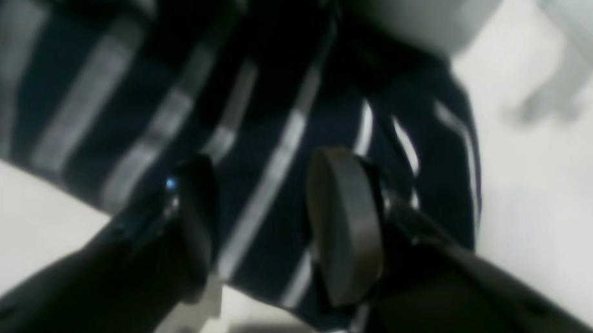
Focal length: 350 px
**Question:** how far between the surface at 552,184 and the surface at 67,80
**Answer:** 20.0 centimeters

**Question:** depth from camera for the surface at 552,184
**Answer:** 15.8 centimeters

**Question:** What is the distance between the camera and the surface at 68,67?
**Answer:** 12.5 centimeters

